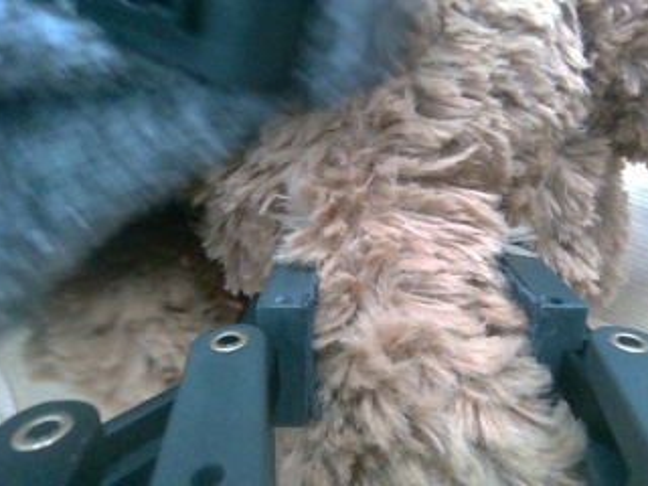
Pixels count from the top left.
<question>the surface at (175, 244) vs the surface at (397, 130), which is further away
Tell me briefly.</question>
<answer>I'd go with the surface at (175, 244).</answer>
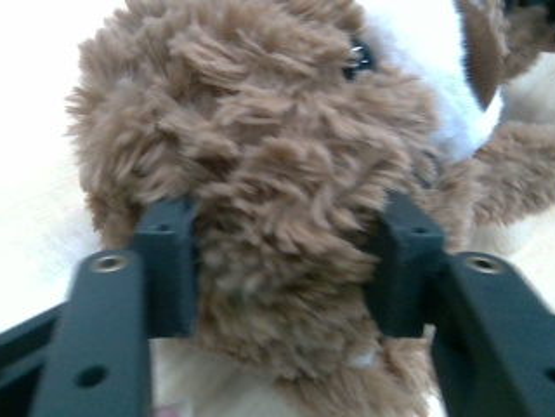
<question>the surface at (32, 285) vs the surface at (77, 56), which is further away
Tell me briefly.</question>
<answer>I'd go with the surface at (77, 56).</answer>
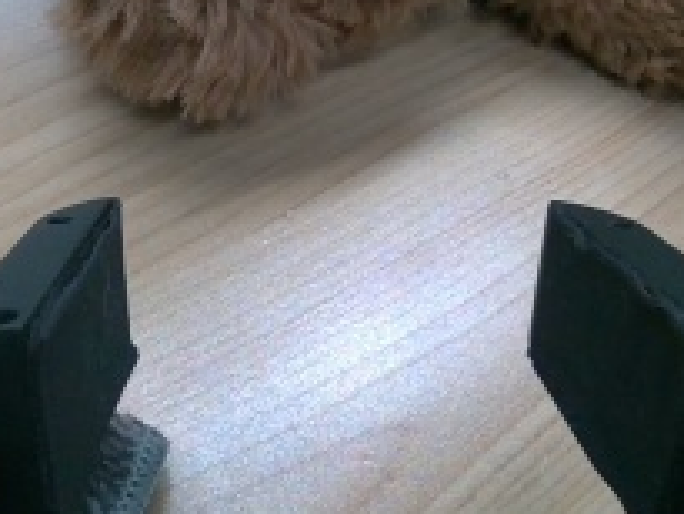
<question>the surface at (131, 462) vs the surface at (71, 98), which is further away
Tell me briefly.</question>
<answer>I'd go with the surface at (71, 98).</answer>
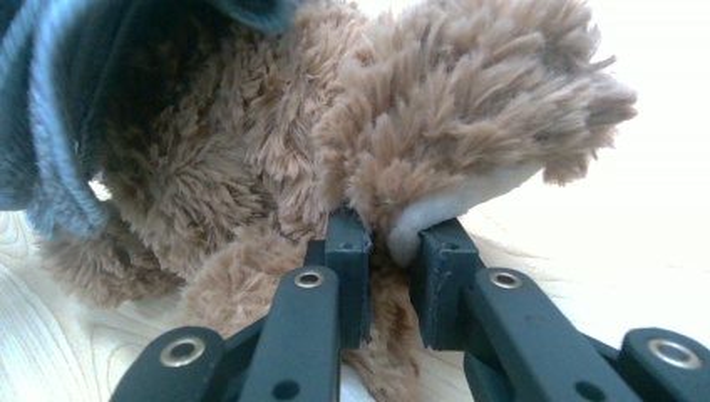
<question>the surface at (439, 330) vs the surface at (119, 372), which is further away
Tell me briefly.</question>
<answer>I'd go with the surface at (119, 372).</answer>
